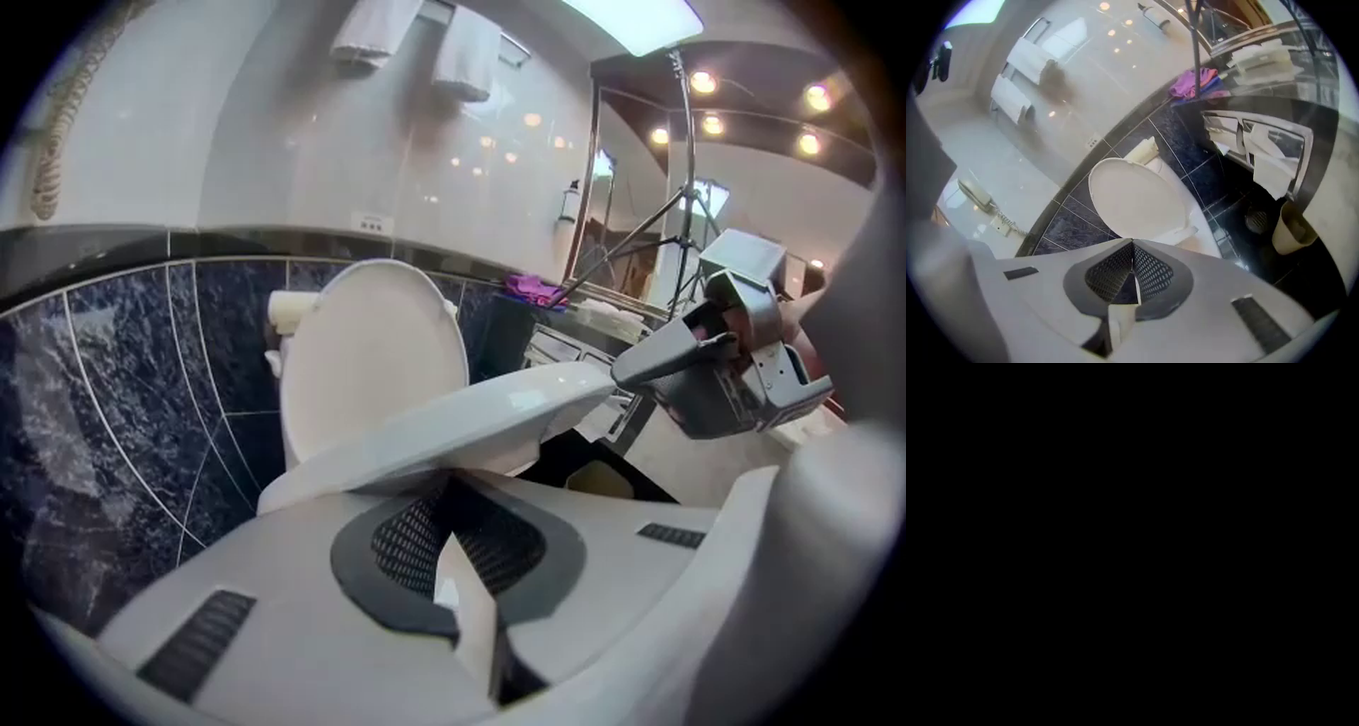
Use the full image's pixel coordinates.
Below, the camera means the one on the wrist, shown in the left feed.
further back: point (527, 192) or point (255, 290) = point (527, 192)
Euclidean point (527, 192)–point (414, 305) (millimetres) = 579
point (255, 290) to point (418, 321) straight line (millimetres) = 387
